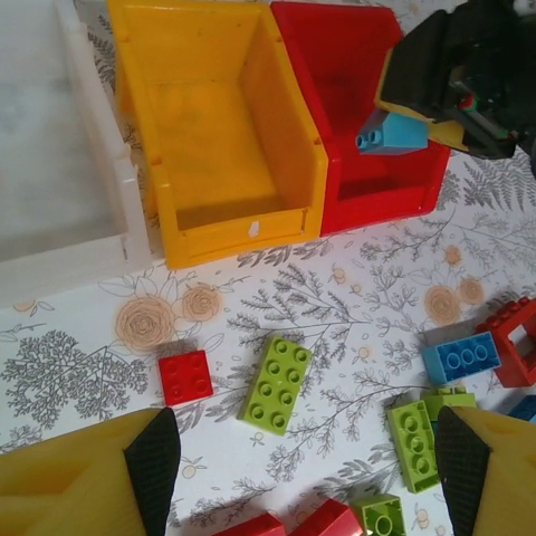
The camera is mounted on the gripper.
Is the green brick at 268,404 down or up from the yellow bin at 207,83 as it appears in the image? Down
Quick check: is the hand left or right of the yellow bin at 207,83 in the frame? Right
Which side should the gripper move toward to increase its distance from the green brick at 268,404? Right
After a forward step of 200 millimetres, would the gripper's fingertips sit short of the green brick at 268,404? No
